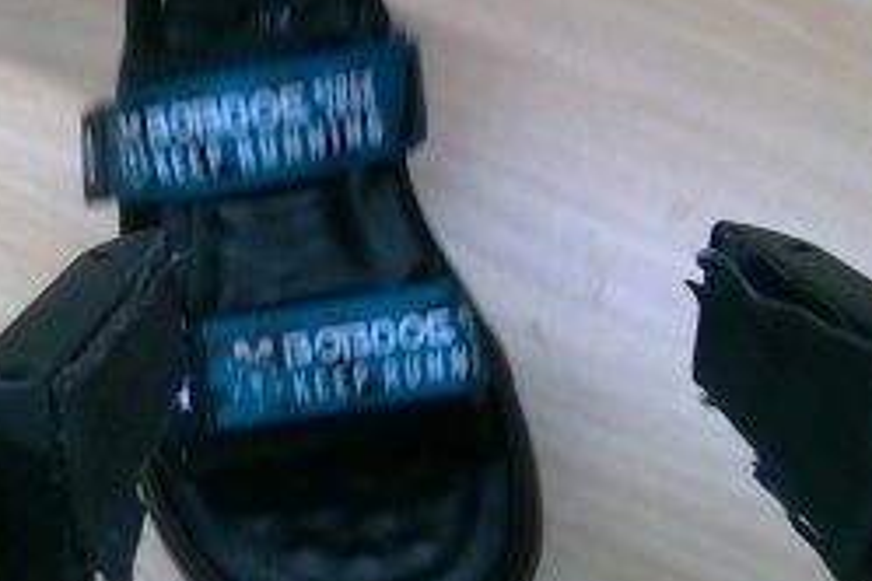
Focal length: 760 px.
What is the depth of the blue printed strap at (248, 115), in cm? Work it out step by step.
Real size: about 2.0 cm
Opposite edges: (240, 67), (262, 188)
Size in the image = sqrt((262 - 240)^2 + (188 - 67)^2) = 123 px
Depth = focal length * real size / size in the image = 760 * 2.0 / 123 = 12.4 cm
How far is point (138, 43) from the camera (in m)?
0.163
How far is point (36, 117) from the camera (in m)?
0.233
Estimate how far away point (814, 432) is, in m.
0.076
